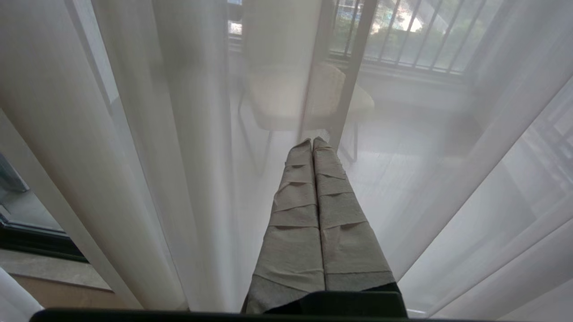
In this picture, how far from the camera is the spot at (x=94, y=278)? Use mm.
Somewhere near 1055mm.
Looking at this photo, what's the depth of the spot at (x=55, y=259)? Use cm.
Depth: 108.9cm.
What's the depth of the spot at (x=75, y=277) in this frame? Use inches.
The spot at (x=75, y=277) sits about 41.4in away.
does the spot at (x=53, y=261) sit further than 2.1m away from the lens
nope
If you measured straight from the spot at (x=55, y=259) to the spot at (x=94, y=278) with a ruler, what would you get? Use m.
Estimated: 0.184m.
